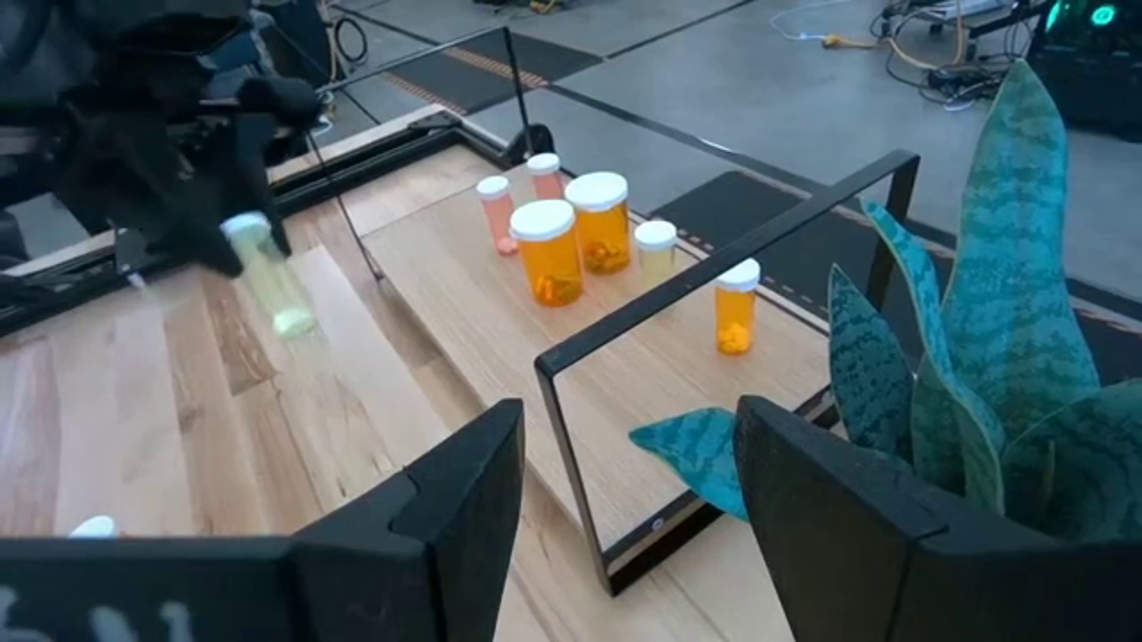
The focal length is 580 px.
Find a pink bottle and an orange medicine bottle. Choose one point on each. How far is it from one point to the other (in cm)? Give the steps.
Pink bottle: pixel (493, 188), depth ~ 45.1 cm
Orange medicine bottle: pixel (596, 189), depth ~ 41.4 cm
Difference across the image ~ 8.0 cm
Depth difference = 45.1 - 41.4 = 3.7 cm
Straight-line distance = sqrt(difference across the image**2 + depth difference**2) = sqrt(8.0**2 + 3.7**2) = 8.8 cm
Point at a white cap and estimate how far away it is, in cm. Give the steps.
Position in the image: (545, 216)
Edges: (511, 221), (573, 221)
Apparent span = 573 - 511 = 62 px
Physical span ~ 4.4 cm
Distance = focal length * physical span / apparent span = 580 * 4.4 / 62 = 41.2 cm
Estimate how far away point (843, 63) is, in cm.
299.1
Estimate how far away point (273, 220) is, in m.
0.295
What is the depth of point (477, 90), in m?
3.346
